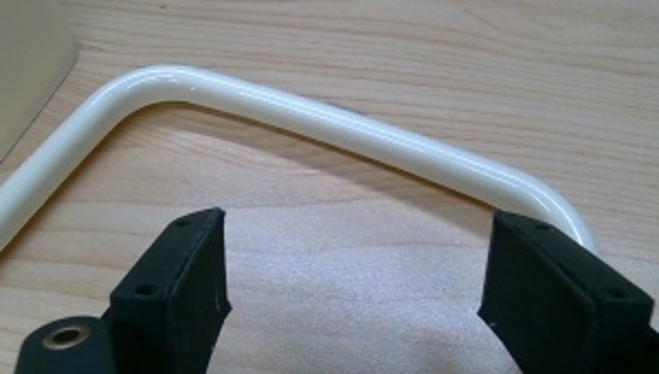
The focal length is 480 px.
Question: What's the camera's distance to the spot at pixel x=66, y=95 (millimeters)?
Answer: 176 mm

Question: What's the camera's distance to the spot at pixel x=275, y=370 (millimeters)?
Answer: 119 mm

Question: What's the camera's distance to the spot at pixel x=581, y=38 (millimeters)?
Answer: 187 mm

Question: What's the camera's distance to the spot at pixel x=352, y=238 (millimeters)?
Answer: 140 mm

Question: What's the camera's distance to the spot at pixel x=236, y=240 (millimeters)?
Answer: 140 mm

Question: What's the camera's distance to the spot at pixel x=310, y=240 (millimeters)?
Answer: 140 mm

Question: Along the viewing direction, how far away is the spot at pixel x=1, y=40 (millimeters)?
Answer: 152 mm

